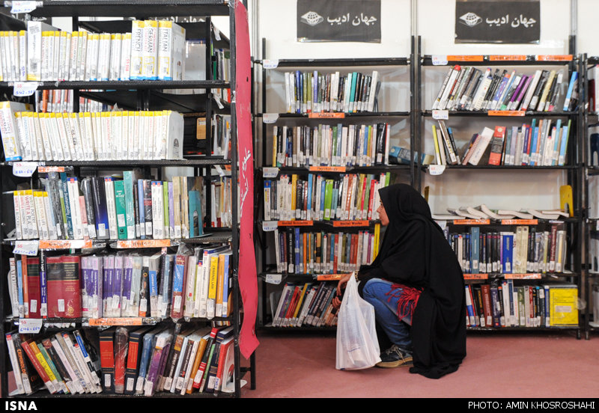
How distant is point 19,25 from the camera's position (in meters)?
2.97

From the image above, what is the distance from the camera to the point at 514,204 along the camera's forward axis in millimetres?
4453

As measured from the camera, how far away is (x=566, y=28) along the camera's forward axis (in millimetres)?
4383

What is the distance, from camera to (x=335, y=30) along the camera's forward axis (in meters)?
4.45

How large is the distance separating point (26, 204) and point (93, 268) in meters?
0.48

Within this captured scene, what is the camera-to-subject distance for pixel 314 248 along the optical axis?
4176 millimetres

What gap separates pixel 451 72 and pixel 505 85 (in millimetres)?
427

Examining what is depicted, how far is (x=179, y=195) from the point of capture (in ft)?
9.18

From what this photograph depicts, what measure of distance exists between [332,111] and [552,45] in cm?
194

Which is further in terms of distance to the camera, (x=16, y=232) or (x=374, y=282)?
(x=374, y=282)

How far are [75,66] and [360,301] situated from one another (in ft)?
6.96

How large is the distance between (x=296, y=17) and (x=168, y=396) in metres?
3.15

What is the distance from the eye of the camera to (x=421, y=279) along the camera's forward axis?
11.3 ft

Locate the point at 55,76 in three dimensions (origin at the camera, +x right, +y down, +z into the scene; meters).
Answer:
(-1.27, -0.67, 2.77)

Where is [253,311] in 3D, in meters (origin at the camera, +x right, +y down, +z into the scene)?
(-0.26, 0.60, 3.02)

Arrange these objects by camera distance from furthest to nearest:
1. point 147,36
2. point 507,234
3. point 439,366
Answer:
point 507,234, point 439,366, point 147,36

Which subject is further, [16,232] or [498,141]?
[498,141]

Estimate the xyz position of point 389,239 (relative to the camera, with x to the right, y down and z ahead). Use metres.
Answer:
(0.62, 0.23, 3.67)

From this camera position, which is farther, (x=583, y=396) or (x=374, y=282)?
(x=374, y=282)

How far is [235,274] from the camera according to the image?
275cm

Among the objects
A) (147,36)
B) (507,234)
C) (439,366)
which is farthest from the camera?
(507,234)

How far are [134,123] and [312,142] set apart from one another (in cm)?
171

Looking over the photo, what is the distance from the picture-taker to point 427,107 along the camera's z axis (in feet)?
14.6
